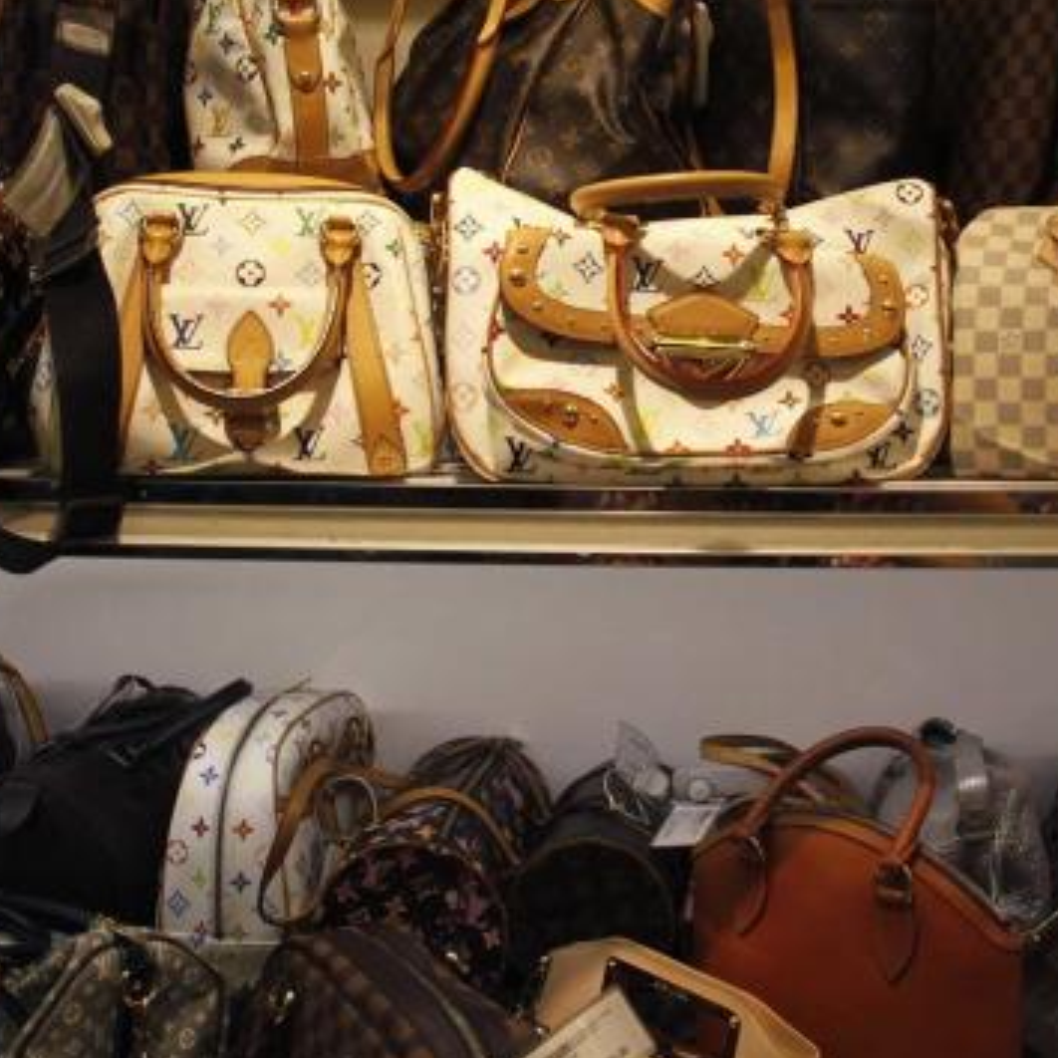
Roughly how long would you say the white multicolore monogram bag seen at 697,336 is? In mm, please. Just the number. 371
